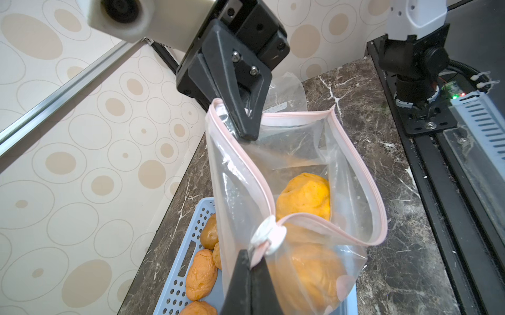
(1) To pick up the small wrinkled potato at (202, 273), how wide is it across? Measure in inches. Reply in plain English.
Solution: From the image, the width of the small wrinkled potato at (202, 273) is estimated at 2.3 in.
